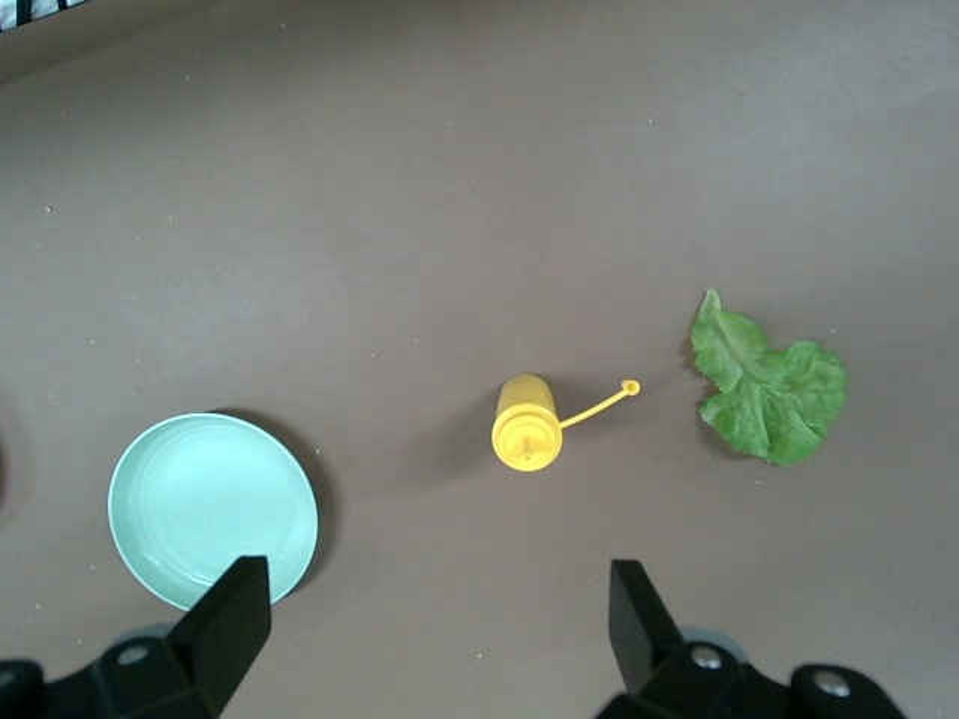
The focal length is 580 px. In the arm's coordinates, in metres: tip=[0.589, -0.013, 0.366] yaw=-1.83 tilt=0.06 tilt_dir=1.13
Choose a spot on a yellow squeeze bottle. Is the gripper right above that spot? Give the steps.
Yellow squeeze bottle: at (528, 427)
Where the gripper would land: (492, 385)
Gap right in the picture ≈ 0.028 m
Gap up in the picture ≈ -0.006 m
Picture right, in the arm's axes = (cos(yaw), sin(yaw)) = (cos(-1.83), sin(-1.83)) = (-0.256, -0.967)
Picture up, in the arm's axes = (-sin(yaw), cos(yaw)) = (0.967, -0.256)
Move = gap right × picture right + gap up × picture up = 0.028 × (-0.256, -0.967) + (-0.006) × (0.967, -0.256) = (-0.013, -0.026) m
Target = tip + move = (0.589, -0.013) + (-0.013, -0.026) = (0.576, -0.039) m
Distance to move = √((-0.013)² + (-0.026)²) = 0.029 m
Lined up (within 0.02 m)? 0.029 ≥ 0.02, so no
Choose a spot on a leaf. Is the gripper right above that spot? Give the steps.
Leaf: at (773, 408)
Where the gripper would land: (492, 385)
Gap right in the picture ≈ 0.248 m
Gap up in the picture ≈ -0.020 m
Picture right, in the arm's axes = (cos(yaw), sin(yaw)) = (cos(-1.83), sin(-1.83)) = (-0.256, -0.967)
Picture up, in the arm's axes = (-sin(yaw), cos(yaw)) = (0.967, -0.256)
Move = gap right × picture right + gap up × picture up = 0.248 × (-0.256, -0.967) + (-0.020) × (0.967, -0.256) = (-0.083, -0.235) m
Target = tip + move = (0.589, -0.013) + (-0.083, -0.235) = (0.506, -0.248) m
Distance to move = √((-0.083)² + (-0.235)²) = 0.249 m
Lined up (within 0.02 m)? 0.249 ≥ 0.02, so no
